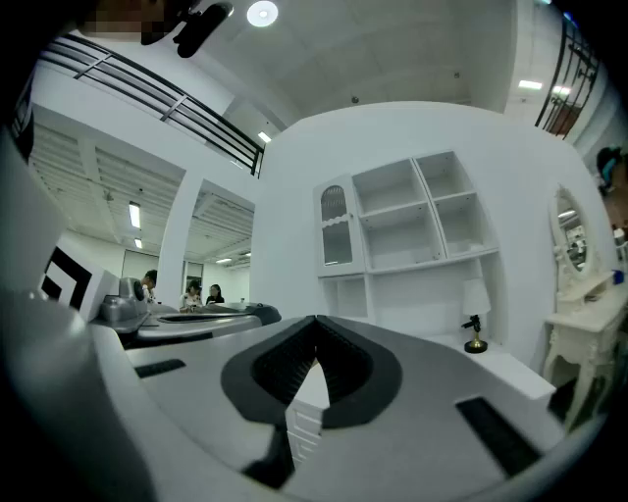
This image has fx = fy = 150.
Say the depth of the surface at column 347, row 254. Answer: Estimated at 801 mm.
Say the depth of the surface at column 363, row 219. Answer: Estimated at 833 mm.
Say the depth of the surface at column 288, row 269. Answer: Estimated at 1356 mm.
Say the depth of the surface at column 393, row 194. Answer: Estimated at 956 mm.
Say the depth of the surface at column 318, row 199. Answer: Estimated at 999 mm.
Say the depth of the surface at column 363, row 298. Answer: Estimated at 923 mm.
